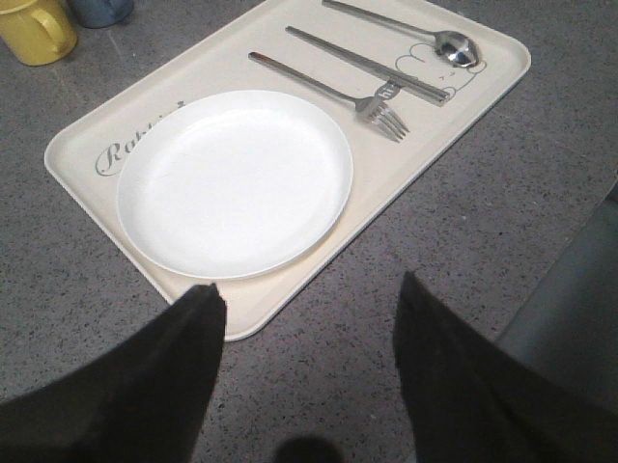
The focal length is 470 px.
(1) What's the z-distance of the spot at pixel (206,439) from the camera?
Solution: 27.9 centimeters
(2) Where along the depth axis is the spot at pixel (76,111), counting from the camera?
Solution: 45.7 centimeters
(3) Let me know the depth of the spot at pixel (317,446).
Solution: 27.2 centimeters
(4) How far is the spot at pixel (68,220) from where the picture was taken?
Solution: 38.2 centimeters
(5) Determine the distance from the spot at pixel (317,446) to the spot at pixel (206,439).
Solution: 6.5 centimeters
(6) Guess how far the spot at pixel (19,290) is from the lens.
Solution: 34.9 centimeters
